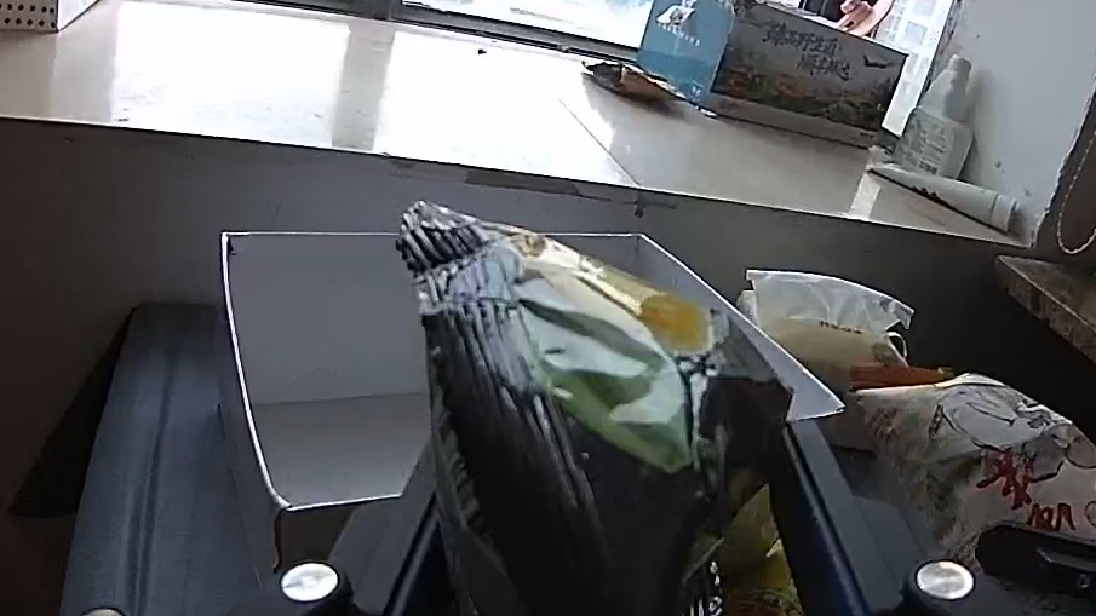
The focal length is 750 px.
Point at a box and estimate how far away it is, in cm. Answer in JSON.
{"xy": [752, 59], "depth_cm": 92.7}
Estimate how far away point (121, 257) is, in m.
0.451
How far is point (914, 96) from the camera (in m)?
1.100
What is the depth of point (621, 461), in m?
0.083
